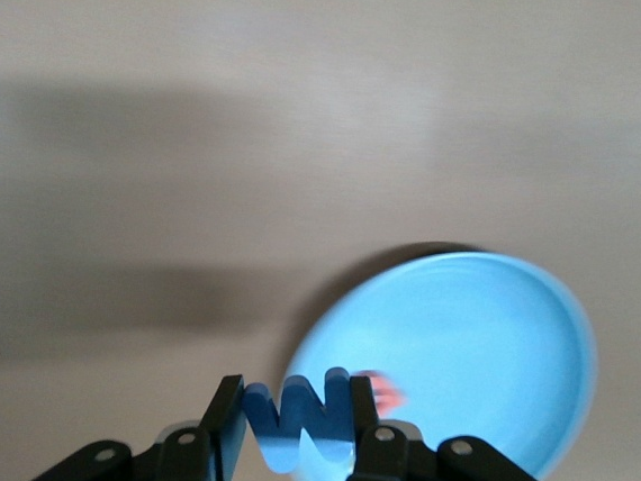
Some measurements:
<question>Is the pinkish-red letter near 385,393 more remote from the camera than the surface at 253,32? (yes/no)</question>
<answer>Yes</answer>
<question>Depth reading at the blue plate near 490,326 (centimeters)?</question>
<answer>27.8 cm</answer>
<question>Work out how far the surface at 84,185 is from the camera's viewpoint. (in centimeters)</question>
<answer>22.2 cm</answer>
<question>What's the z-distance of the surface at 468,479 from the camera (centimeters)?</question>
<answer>9.7 cm</answer>
